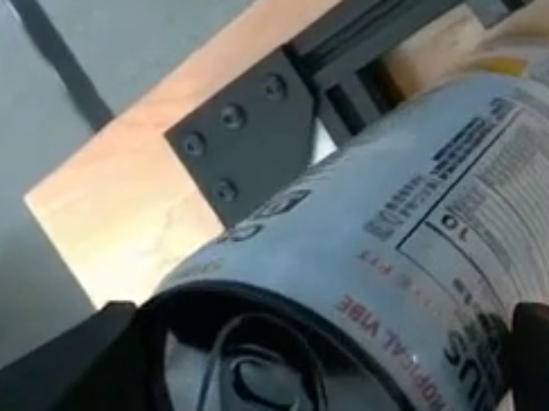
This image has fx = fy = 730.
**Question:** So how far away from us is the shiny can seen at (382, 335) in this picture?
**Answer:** approx. 9.1 centimetres

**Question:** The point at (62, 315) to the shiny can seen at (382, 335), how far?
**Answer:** approx. 167.0 centimetres

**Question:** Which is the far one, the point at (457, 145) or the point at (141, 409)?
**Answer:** the point at (457, 145)

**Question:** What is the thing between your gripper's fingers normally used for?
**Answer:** Holding a drink

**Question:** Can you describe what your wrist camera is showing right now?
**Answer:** A light-coloured drink can with printed text lies at an angle in the foreground, between the dark tips of my gripper. Behind it is a pale wooden board with a dark bracket bolted to it and dark metal framing. The floor beyond looks grey.

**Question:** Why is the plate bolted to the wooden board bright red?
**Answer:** It isn't red; it's dark grey or black.

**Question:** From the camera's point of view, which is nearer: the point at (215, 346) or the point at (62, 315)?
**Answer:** the point at (215, 346)

